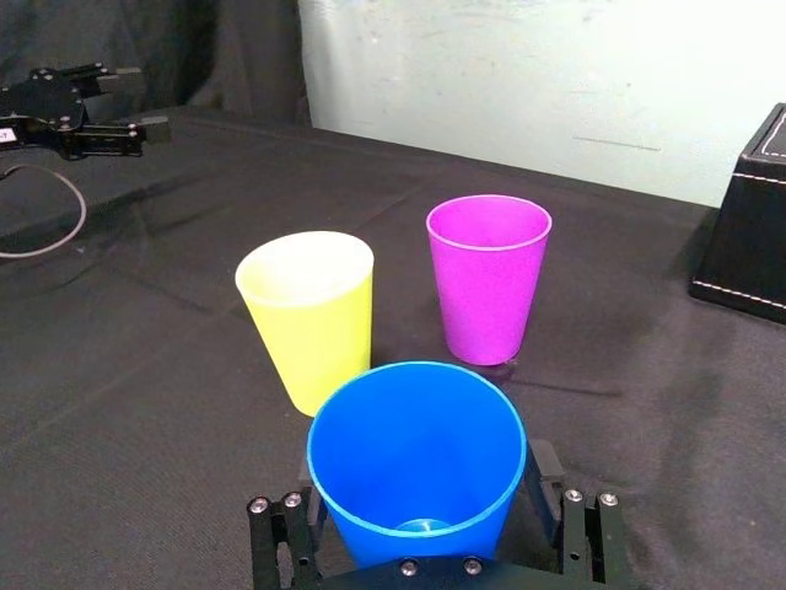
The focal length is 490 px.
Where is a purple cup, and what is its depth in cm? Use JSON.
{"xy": [488, 275], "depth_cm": 23.4}
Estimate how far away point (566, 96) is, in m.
0.701
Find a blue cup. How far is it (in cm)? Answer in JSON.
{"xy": [418, 455], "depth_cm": 18.2}
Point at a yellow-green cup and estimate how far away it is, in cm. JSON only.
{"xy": [306, 314], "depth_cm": 20.1}
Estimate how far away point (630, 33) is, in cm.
61.3
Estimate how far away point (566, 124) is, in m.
0.721
